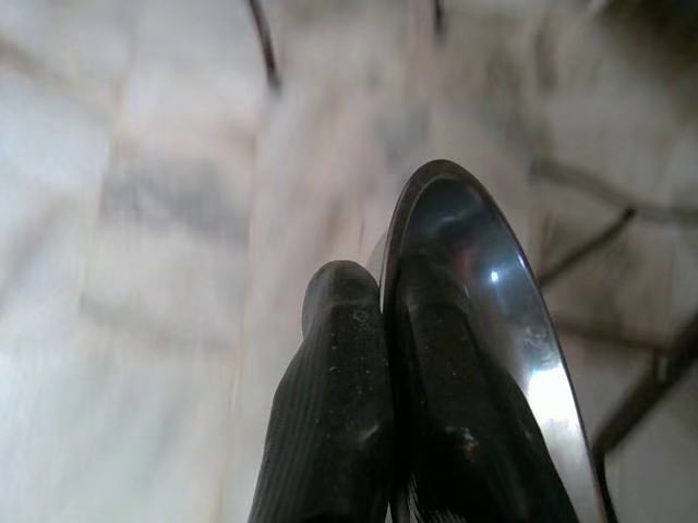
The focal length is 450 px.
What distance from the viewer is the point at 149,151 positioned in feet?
2.558

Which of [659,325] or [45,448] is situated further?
[659,325]

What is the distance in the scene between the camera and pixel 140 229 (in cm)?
72.5

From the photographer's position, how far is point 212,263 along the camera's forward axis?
0.733 m

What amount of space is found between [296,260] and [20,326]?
1.366 ft

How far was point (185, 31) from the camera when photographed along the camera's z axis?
2.881ft

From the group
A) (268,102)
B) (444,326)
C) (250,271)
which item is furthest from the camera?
(268,102)

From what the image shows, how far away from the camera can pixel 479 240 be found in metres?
0.184

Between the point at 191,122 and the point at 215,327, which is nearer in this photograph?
the point at 215,327

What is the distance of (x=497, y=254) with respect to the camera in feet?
0.622

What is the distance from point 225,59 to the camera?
34.54 inches

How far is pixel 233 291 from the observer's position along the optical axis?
2.376 feet

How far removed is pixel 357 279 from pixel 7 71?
0.983 meters

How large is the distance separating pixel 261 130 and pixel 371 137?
22.0 centimetres

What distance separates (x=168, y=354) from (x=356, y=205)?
416mm

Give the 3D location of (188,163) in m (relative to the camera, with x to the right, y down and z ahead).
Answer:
(-0.295, -0.169, 0.787)

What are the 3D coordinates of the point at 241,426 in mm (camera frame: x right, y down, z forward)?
(-165, 250, 651)

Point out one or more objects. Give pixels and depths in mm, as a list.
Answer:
- metal bowl (490, 326): 189 mm
